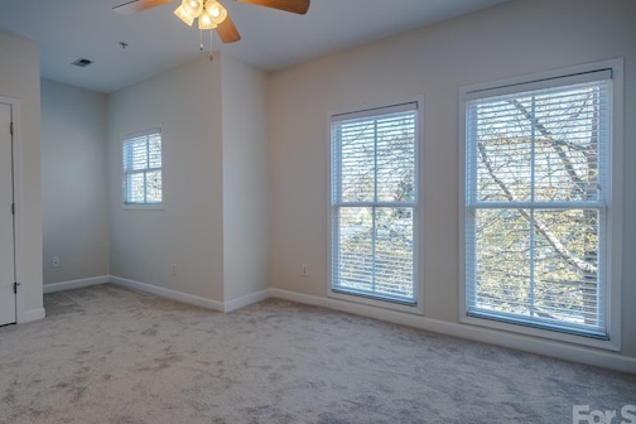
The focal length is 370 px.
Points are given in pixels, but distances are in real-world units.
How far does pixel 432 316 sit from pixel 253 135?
2.74m

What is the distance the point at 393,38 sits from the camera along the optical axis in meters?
3.60

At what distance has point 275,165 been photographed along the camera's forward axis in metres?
4.51

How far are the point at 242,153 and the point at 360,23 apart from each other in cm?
183

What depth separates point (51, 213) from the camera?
15.4ft

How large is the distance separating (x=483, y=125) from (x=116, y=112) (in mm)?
4725

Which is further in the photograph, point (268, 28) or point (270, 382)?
point (268, 28)

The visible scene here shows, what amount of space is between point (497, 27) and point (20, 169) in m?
4.52

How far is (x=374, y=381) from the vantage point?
2.48 metres

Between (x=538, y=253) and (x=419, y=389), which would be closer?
(x=419, y=389)

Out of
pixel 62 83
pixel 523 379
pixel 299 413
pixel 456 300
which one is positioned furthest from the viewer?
pixel 62 83

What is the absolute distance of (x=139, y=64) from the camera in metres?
4.20

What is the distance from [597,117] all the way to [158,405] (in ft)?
11.5

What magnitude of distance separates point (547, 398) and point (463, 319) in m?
1.00

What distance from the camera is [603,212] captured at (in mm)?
2745

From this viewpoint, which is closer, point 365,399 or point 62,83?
point 365,399

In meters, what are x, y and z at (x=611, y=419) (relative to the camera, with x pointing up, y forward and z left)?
(-1.14, 2.13, -1.60)

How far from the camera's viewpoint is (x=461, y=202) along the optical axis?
3283 millimetres

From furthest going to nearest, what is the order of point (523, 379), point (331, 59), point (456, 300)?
point (331, 59) → point (456, 300) → point (523, 379)

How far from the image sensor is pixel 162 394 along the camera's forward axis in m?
2.25

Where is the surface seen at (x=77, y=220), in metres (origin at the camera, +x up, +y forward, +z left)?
(-0.11, 4.95, 3.33)

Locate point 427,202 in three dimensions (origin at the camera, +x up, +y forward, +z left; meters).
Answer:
(0.09, 3.47, -1.00)

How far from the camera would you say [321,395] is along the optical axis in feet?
7.52
